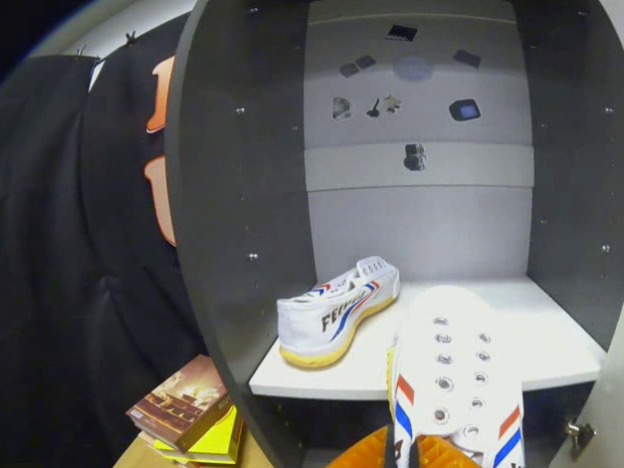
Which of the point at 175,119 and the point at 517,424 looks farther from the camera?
the point at 175,119

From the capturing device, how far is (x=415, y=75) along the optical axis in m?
0.41

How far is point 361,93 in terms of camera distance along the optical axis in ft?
1.44

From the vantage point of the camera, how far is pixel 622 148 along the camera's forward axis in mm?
171

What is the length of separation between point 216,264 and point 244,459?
0.47m

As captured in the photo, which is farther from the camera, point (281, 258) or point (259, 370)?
point (281, 258)

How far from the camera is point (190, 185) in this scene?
23.3 cm

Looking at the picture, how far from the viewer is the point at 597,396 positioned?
0.565 feet

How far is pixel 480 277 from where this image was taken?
0.44 m

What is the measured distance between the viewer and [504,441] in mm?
99

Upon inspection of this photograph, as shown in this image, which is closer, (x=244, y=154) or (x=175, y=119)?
(x=175, y=119)

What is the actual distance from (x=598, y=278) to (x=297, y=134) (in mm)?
420

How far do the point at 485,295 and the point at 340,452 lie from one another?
31.6 cm

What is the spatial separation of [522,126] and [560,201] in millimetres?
154

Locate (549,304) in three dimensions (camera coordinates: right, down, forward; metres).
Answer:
(0.291, 0.091, 0.316)

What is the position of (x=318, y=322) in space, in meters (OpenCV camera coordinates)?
(0.004, 0.083, 0.262)

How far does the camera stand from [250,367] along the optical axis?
27.9 cm

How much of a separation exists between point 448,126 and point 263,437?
19.57 inches

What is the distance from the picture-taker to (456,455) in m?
0.09

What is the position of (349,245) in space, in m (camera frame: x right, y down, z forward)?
(0.056, 0.019, 0.486)

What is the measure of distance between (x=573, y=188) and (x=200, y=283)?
0.38 meters

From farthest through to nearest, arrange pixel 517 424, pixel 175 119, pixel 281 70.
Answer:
pixel 281 70 > pixel 175 119 > pixel 517 424

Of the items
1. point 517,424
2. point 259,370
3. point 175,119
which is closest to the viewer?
point 517,424
